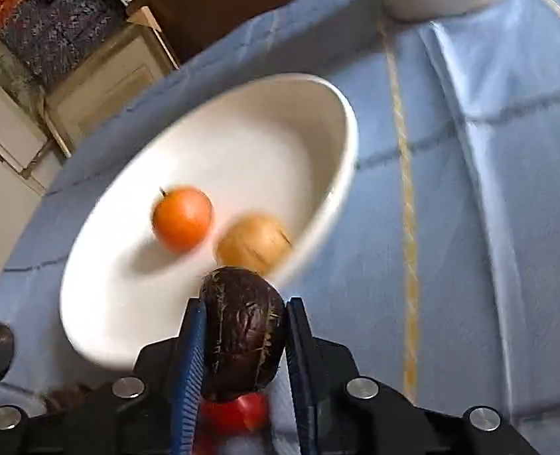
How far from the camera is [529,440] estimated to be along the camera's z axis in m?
0.112

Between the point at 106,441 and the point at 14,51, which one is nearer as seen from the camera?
the point at 106,441

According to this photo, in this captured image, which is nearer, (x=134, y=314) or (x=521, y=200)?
(x=521, y=200)

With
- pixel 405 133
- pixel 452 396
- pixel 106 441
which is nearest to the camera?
pixel 106 441

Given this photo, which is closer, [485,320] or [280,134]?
[485,320]

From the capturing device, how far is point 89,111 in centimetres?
133.4

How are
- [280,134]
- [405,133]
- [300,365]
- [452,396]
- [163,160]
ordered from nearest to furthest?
1. [300,365]
2. [452,396]
3. [405,133]
4. [280,134]
5. [163,160]

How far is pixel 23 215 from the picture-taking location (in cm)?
132.4

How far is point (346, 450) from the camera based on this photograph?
6.8 centimetres

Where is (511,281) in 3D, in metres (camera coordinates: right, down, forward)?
(0.099, 0.024, 0.154)

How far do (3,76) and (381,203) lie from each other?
167.1cm

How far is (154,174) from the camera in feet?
1.212

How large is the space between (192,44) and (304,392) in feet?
4.189

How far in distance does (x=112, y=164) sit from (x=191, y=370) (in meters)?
0.511

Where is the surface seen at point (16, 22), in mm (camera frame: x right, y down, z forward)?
(-1032, -807, 1218)

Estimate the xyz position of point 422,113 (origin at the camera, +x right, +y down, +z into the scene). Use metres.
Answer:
(0.095, -0.073, 0.250)

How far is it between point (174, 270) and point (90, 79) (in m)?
1.263

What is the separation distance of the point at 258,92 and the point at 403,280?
0.217 metres

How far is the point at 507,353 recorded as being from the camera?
5.42 inches

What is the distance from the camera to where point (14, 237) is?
1275 millimetres

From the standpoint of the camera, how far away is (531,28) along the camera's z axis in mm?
236

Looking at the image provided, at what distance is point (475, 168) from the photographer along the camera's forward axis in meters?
0.199

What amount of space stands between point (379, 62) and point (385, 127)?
0.301ft
